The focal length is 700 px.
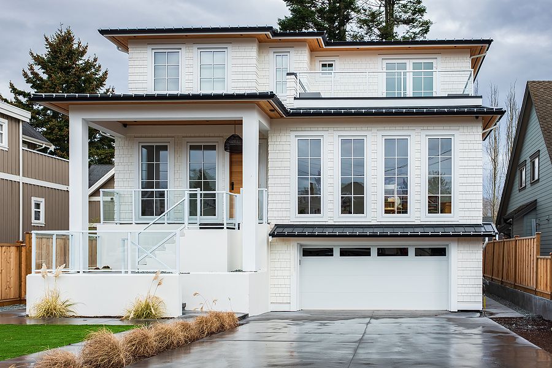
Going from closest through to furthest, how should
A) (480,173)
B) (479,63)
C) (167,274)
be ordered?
1. (167,274)
2. (480,173)
3. (479,63)

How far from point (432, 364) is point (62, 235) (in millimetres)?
10186

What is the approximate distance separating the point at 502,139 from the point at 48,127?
27.3 metres

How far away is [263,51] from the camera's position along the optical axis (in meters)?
22.5

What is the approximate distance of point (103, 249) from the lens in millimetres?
17703

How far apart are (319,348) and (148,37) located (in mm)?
13006

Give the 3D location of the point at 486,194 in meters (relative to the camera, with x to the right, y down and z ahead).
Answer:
(13.55, 0.65, 45.06)

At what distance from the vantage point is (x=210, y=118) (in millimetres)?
18438

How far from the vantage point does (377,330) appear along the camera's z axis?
14883 mm

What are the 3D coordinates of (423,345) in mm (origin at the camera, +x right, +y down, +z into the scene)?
(2664, 2908, 12656)

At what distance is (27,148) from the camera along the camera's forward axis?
97.7ft

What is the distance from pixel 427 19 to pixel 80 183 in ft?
93.2

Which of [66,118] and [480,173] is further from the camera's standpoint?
[66,118]

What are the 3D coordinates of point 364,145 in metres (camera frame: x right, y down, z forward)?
(2.58, -1.13, 20.38)

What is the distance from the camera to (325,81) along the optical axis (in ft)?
71.7

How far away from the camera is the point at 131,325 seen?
14555 mm

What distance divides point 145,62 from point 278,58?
4.24 m

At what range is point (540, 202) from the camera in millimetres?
26469

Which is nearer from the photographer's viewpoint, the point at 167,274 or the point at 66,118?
the point at 167,274

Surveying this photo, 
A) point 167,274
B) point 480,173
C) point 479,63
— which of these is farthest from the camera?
point 479,63

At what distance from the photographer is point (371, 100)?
812 inches

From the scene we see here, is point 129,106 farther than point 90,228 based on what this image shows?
No

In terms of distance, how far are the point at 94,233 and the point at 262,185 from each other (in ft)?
18.2
